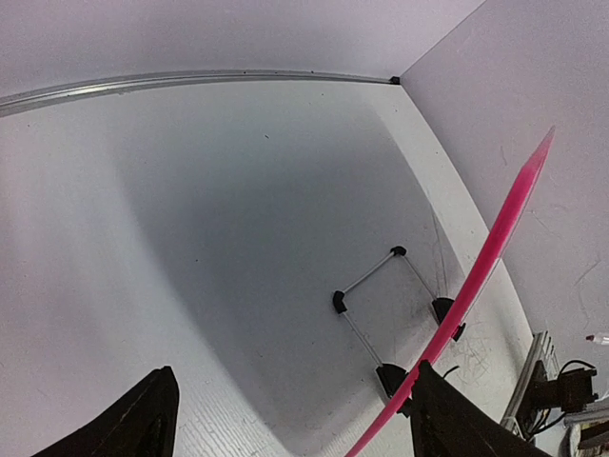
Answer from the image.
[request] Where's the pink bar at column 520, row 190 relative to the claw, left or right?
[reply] right
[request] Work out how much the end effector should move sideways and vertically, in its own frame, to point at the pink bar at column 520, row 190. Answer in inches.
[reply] right: 2.8in, up: 2.3in
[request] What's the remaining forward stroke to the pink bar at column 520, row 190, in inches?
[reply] 0.8in
